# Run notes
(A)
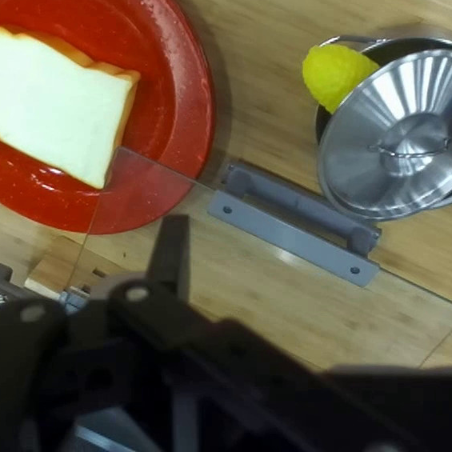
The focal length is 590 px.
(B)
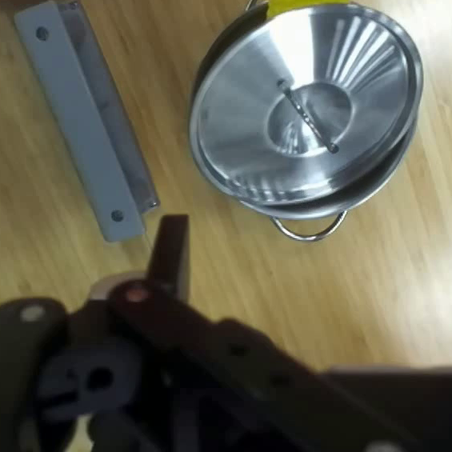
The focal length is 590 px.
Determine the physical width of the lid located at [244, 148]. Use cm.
12.1 centimeters
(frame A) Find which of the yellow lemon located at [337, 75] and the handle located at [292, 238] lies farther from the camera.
the handle
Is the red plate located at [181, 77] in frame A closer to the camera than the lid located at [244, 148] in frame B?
no
